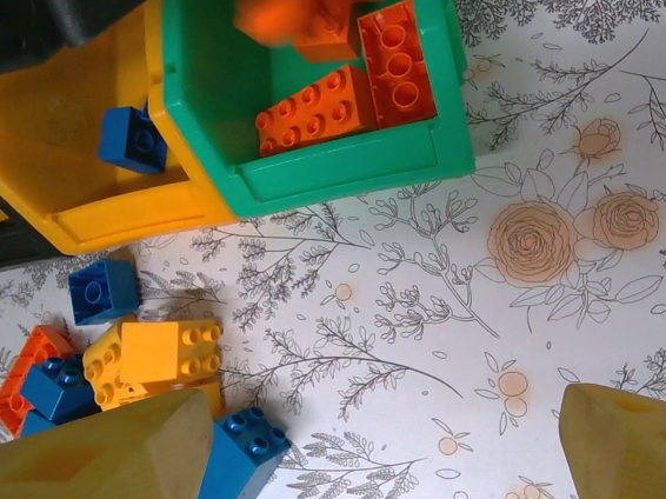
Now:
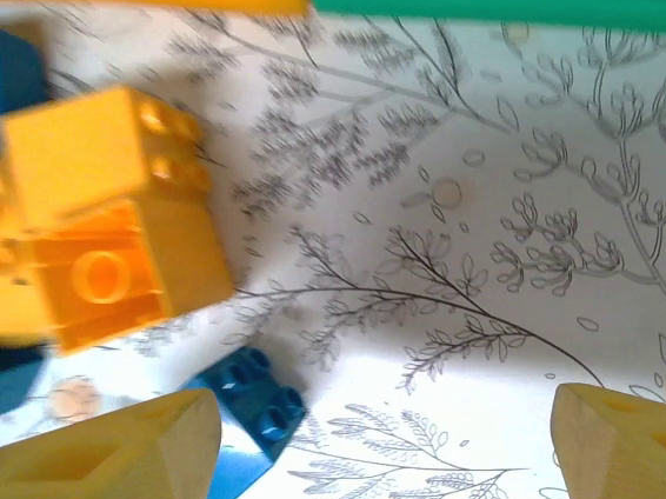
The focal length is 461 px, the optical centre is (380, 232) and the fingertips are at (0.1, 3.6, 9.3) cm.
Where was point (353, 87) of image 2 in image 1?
[284, 243]
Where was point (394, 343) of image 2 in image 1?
[331, 389]
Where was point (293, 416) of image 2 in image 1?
[277, 444]
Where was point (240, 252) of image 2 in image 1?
[241, 351]
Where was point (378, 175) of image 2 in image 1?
[305, 290]
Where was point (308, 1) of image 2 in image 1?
[238, 216]
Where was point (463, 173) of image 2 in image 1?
[349, 278]
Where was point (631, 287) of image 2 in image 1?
[459, 325]
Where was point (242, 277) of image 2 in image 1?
[244, 365]
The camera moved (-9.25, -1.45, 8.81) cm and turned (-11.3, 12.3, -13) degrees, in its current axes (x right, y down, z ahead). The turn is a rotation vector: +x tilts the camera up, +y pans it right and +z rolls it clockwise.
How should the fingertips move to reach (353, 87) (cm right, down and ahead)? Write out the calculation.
In image 1: (284, 243)
Lens distortion: small
Without the rotation = (284, 243) rotated by (11.3, -12.3, 13) degrees = (182, 113)
Shift in x = 182 - 353 = -171 px
Pixels from centre = 182 - 380 = -198 px
Depth = (focal length * move right - pixels from centre * move ahead) / shift = (461 * (-9.25) - (-198) * 8.81) / (-171) = (-4264.25 - (-1744.38)) / (-171) = -2519.87 / (-171) = 14.7 cm
Right of the camera = (x - centre x) * depth / focal length = (353 - 380) * 14.7 / 461 = -0.9 cm
Down from the camera = (y - centre y) * depth / focal length = (87 - 232) * 14.7 / 461 = -4.6 cm
From the fingertips = (right, down, depth) - fingertips = (-0.9, -4.6, 14.7) - (0.1, 3.6, 9.3) = (-1.0, -8.2, 5.4) cm
Is that point where the fingertips would close? no
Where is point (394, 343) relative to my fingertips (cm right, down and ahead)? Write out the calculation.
In image 1: (331, 389)
Lens distortion: small
Without the rotation = (331, 389) rotated by (11.3, -12.3, 13) degrees = (207, 273)
Shift in x = 207 - 394 = -187 px
Pixels from centre = 207 - 380 = -173 px
Depth = (focal length * move right - pixels from centre * move ahead) / shift = (461 * (-9.25) - (-173) * 8.81) / (-187) = (-4264.25 - (-1524.13)) / (-187) = -2740.12 / (-187) = 14.7 cm
Right of the camera = (x - centre x) * depth / focal length = (394 - 380) * 14.7 / 461 = 0.4 cm
Down from the camera = (y - centre y) * depth / focal length = (343 - 232) * 14.7 / 461 = 3.5 cm
From the fingertips = (right, down, depth) - fingertips = (0.4, 3.5, 14.7) - (0.1, 3.6, 9.3) = (0.3, -0.1, 5.4) cm
Is that point where the fingertips would close? no
